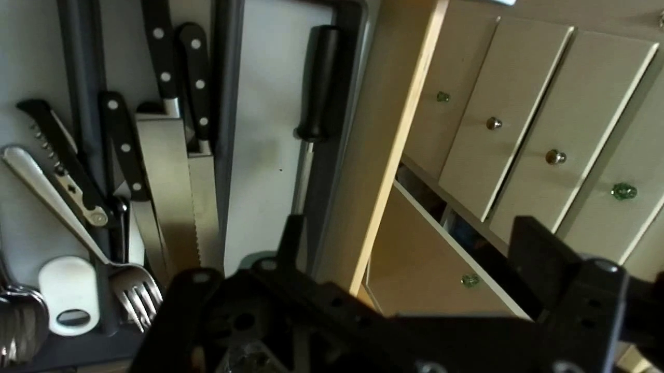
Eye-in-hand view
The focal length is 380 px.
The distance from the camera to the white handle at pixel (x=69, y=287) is 39 cm.
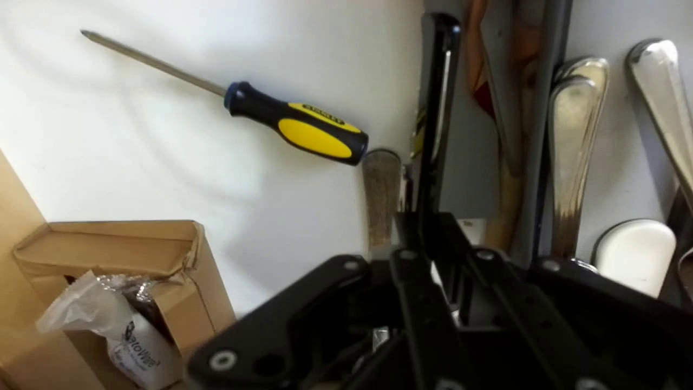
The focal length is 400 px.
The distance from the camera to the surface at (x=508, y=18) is 21 cm.
